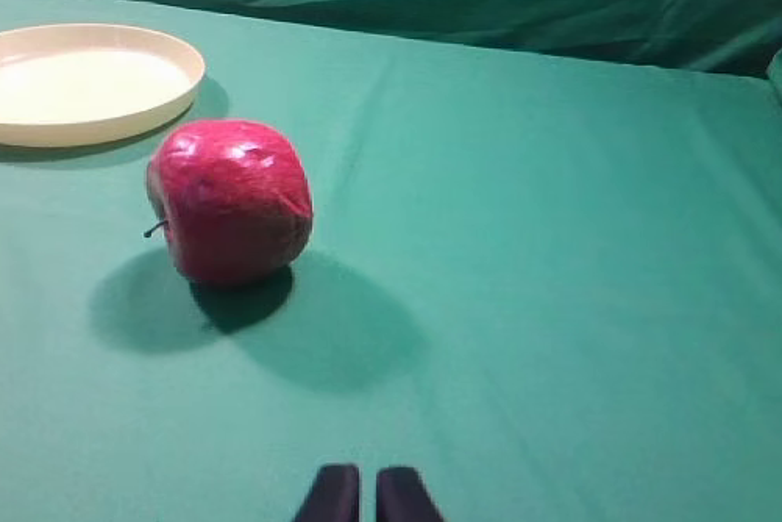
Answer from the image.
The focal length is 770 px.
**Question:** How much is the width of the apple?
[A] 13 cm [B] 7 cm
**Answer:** B

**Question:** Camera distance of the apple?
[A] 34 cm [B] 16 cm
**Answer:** A

